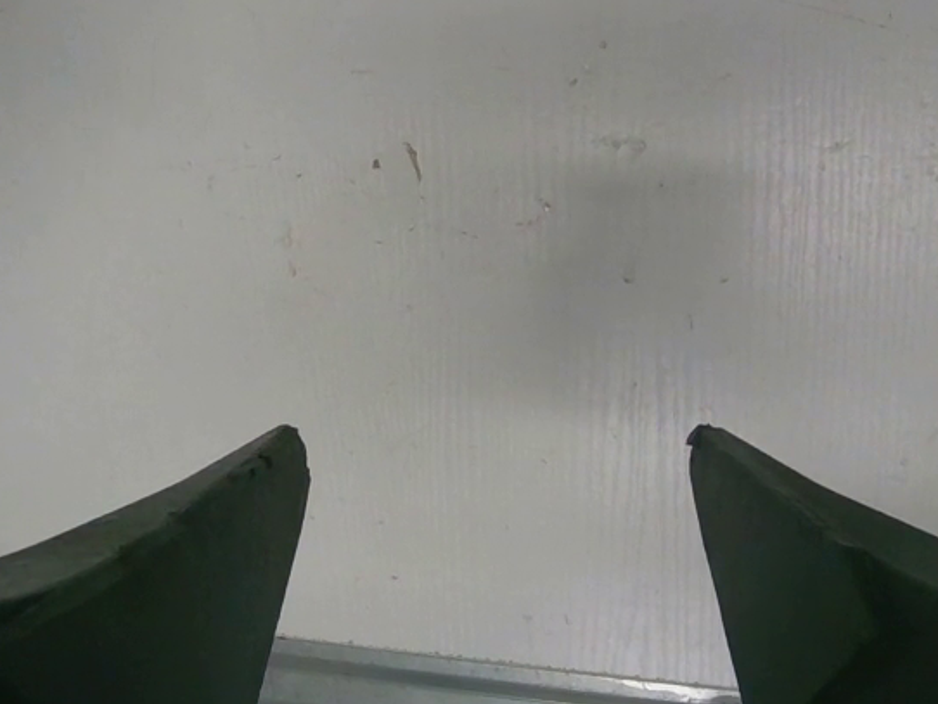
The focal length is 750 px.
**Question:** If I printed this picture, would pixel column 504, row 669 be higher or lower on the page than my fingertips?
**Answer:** lower

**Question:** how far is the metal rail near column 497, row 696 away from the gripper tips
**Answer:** roughly 26.0 cm

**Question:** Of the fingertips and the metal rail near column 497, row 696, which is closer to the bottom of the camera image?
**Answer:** the metal rail near column 497, row 696

